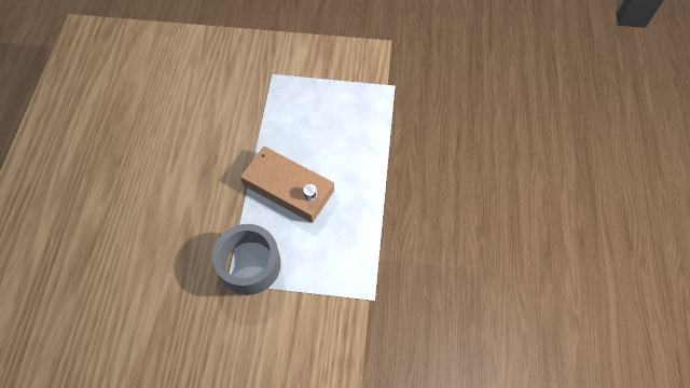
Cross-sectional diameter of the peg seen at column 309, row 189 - 0.021 meters
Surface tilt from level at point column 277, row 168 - 0°
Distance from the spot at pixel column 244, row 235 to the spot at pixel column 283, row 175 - 0.121 meters
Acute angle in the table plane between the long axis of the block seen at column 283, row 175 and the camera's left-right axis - 30°
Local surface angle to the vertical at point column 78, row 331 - 90°
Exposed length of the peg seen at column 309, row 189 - 0.020 meters
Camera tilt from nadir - 27°
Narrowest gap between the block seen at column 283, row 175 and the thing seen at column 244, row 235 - 0.062 meters
